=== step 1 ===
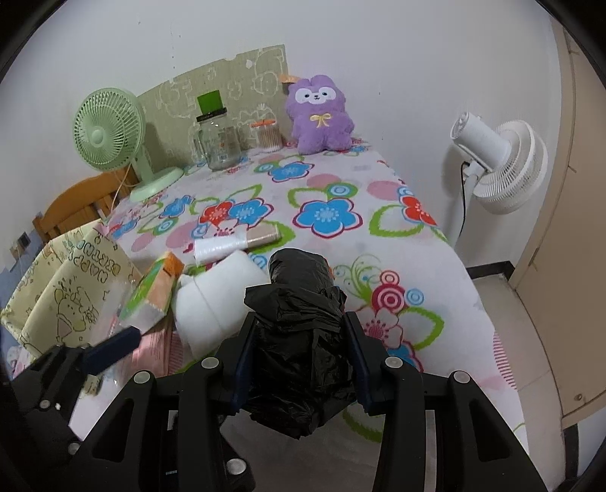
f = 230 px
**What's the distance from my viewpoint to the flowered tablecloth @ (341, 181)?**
approx. 336mm

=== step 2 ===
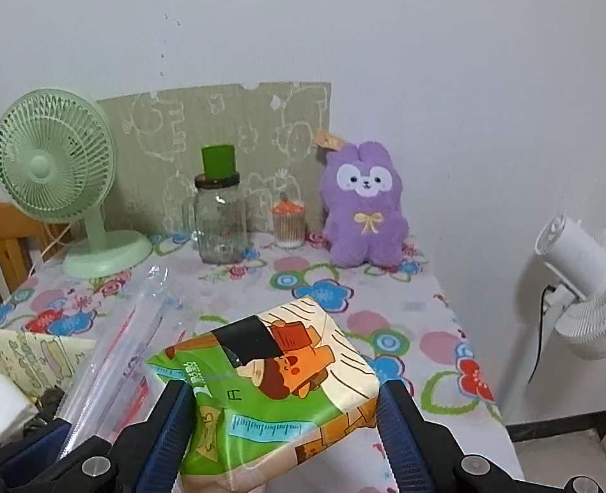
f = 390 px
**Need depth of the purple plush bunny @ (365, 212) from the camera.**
approx. 605mm

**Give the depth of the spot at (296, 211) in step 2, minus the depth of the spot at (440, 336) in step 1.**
500mm

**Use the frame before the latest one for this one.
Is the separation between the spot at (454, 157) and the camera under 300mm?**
nope

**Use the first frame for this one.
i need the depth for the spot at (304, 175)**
approx. 371mm

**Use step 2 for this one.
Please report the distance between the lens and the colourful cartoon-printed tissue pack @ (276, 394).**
approx. 115mm

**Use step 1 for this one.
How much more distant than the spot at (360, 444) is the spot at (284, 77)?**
approx. 347mm

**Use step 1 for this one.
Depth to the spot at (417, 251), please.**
approx. 205mm

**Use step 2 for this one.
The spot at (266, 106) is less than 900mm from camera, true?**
yep

